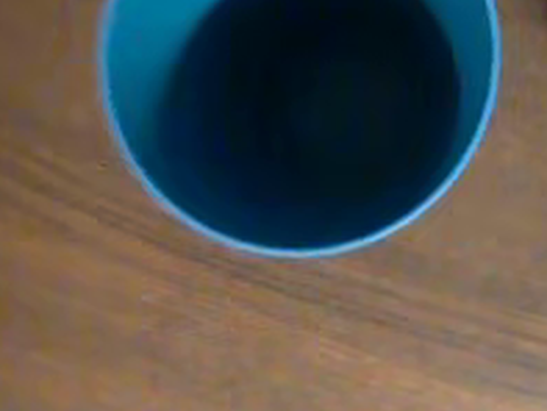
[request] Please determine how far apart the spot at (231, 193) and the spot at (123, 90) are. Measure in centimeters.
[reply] roughly 6.4 centimetres
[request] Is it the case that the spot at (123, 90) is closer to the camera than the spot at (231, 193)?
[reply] Yep
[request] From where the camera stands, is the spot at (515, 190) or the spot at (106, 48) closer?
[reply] Should be the spot at (106, 48).
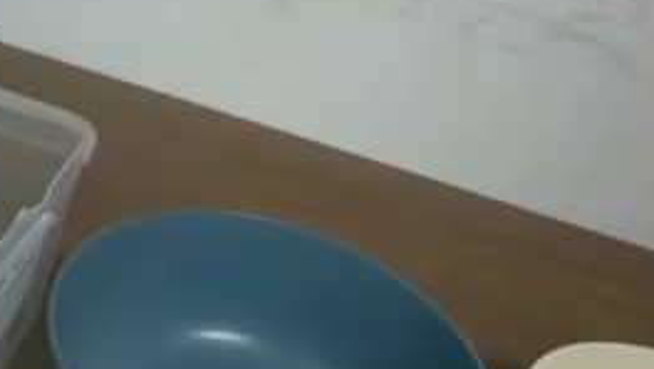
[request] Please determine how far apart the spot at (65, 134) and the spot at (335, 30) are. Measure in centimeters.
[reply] roughly 32.6 centimetres
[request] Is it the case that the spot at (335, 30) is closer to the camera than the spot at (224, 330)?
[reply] Nope
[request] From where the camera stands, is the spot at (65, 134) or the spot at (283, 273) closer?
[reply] Should be the spot at (65, 134).
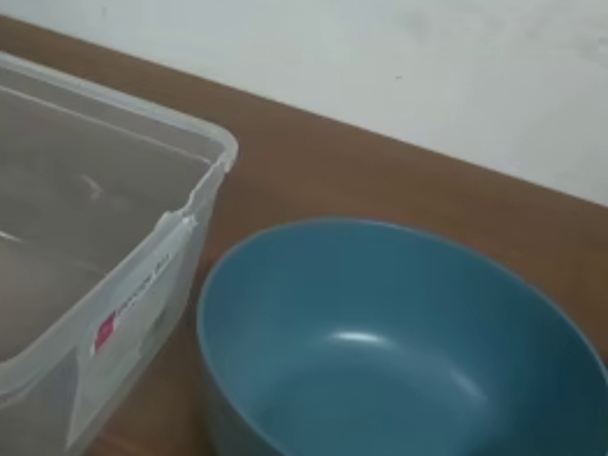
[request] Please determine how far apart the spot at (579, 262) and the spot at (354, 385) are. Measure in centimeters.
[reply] roughly 24.4 centimetres
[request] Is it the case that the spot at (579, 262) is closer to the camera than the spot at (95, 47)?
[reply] Yep
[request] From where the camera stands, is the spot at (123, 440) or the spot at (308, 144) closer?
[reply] Should be the spot at (123, 440).
